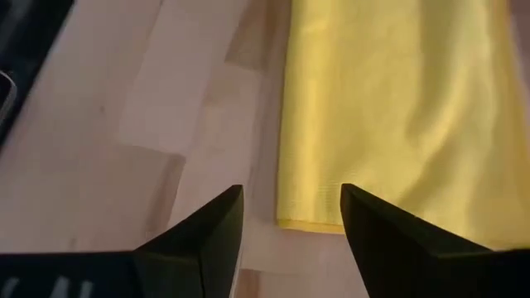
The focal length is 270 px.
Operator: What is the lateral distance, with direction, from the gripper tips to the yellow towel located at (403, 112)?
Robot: Right: 9.0 centimetres.
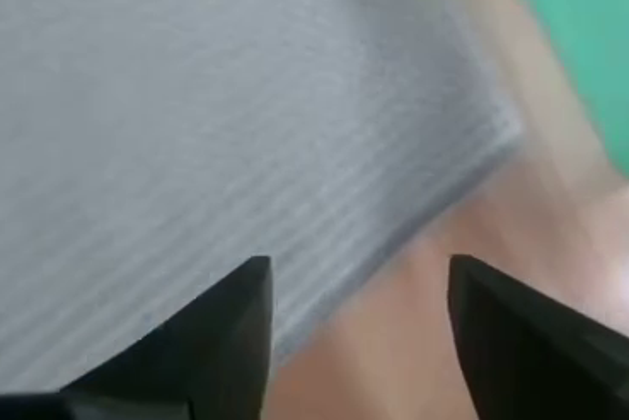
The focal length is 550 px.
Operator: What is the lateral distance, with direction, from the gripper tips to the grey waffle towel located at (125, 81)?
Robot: Left: 7.0 centimetres.
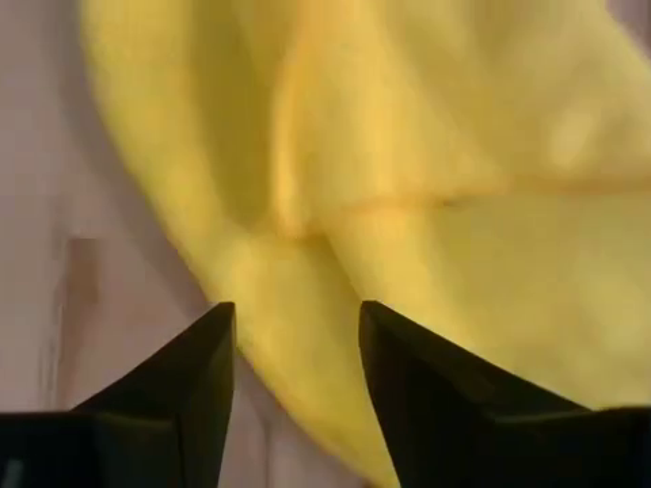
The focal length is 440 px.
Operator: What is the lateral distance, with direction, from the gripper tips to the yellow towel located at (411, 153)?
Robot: Right: 5.1 centimetres.
